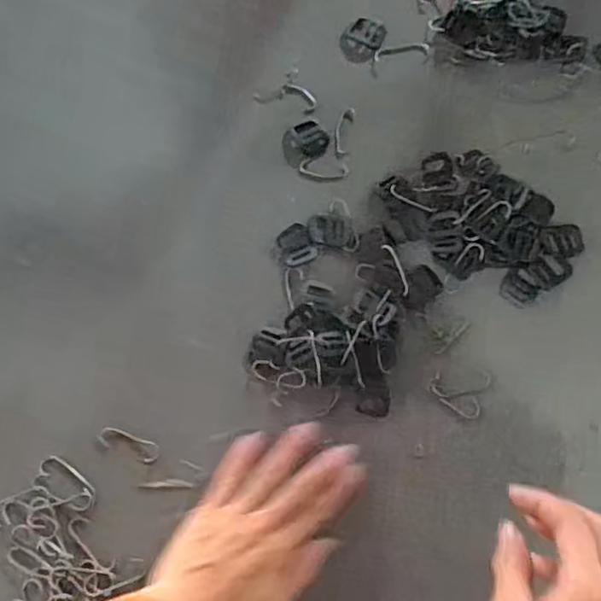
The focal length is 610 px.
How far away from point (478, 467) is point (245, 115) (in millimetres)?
327

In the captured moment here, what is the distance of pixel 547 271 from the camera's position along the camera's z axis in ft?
1.546

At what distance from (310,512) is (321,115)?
0.308 meters

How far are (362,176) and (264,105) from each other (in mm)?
101

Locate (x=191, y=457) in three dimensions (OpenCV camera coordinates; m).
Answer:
(-0.078, 0.112, 0.437)

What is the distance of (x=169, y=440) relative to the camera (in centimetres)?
43.9

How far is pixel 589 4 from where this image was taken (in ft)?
1.716

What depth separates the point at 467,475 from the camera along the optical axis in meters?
0.439

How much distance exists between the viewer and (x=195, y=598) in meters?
0.374

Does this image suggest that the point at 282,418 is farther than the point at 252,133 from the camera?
No

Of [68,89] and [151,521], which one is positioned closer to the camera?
[151,521]

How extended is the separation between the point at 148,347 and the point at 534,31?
1.347ft

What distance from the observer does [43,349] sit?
1.469 feet

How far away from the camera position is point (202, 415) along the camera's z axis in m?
0.444

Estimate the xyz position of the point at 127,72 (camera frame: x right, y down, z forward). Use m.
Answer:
(-0.141, -0.186, 0.501)

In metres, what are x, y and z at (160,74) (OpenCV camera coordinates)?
(-0.116, -0.186, 0.506)

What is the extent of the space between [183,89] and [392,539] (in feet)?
1.261

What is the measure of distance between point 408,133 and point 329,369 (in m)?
0.206

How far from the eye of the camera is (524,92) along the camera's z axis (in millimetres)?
509

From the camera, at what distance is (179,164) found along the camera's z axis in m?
0.492
